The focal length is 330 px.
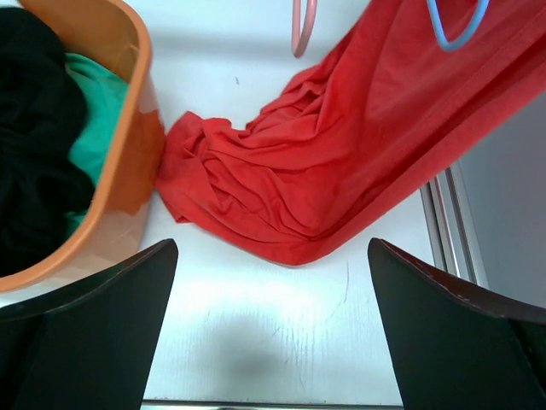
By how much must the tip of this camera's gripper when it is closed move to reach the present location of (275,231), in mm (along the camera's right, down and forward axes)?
(3, 8, 244)

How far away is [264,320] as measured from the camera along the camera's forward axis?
1.256 ft

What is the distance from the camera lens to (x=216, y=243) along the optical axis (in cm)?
40.7

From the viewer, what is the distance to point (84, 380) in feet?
0.261

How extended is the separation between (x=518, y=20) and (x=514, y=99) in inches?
1.62

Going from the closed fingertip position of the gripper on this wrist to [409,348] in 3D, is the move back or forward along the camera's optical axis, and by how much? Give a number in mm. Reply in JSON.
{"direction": "back", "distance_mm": 43}

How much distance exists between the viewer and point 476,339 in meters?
0.071

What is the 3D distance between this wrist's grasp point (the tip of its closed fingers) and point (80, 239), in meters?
0.154

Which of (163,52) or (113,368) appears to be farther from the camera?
(163,52)

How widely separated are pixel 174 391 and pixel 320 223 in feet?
0.789

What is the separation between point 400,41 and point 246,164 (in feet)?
0.688

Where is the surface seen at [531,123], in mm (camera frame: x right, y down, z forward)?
(302, -101, 387)

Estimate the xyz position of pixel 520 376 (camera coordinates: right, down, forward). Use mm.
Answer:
(45, 30, 60)

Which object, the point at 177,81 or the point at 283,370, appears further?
the point at 177,81

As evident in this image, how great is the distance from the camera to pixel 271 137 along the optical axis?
39.8 centimetres

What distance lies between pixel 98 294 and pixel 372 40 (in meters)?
0.420

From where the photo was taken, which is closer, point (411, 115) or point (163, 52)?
point (411, 115)

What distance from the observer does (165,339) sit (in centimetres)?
36.7

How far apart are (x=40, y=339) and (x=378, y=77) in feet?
1.264

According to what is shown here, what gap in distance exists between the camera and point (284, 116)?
16.81 inches

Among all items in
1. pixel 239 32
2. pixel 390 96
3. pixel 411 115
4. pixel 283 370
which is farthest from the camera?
pixel 239 32

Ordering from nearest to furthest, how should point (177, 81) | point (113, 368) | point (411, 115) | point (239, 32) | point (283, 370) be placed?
1. point (113, 368)
2. point (411, 115)
3. point (283, 370)
4. point (177, 81)
5. point (239, 32)

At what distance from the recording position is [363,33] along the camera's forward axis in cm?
41.3

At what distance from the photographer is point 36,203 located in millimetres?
305

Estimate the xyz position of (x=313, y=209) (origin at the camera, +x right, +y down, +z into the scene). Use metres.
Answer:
(0.047, 0.000, 0.394)

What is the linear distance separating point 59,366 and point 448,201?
1.484ft

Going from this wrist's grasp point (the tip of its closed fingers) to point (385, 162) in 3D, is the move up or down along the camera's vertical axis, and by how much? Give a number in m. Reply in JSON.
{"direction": "up", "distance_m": 0.059}
